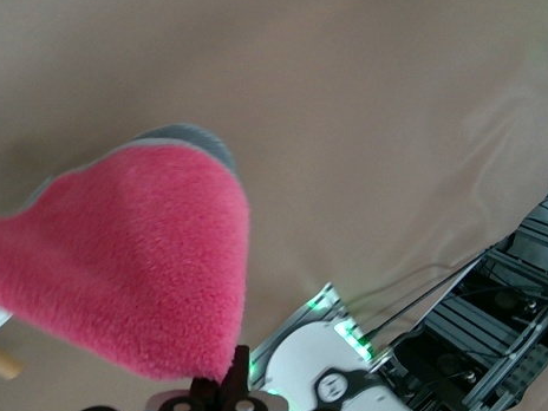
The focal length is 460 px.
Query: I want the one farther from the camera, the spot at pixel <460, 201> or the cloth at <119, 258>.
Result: the spot at pixel <460, 201>
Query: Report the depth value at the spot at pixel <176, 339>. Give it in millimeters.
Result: 134 mm
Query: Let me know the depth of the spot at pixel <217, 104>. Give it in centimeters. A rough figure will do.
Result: 52 cm
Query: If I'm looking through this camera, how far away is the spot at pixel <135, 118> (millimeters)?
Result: 475 mm
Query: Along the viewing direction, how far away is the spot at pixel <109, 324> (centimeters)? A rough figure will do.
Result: 14 cm
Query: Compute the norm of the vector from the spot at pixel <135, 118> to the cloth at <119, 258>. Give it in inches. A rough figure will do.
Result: 14 in
